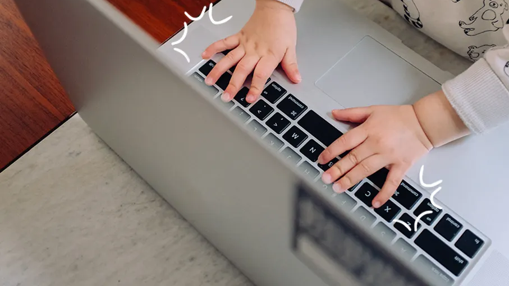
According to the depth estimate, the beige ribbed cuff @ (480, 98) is 22 in from the camera.
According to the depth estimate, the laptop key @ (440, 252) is 19 in from the camera.
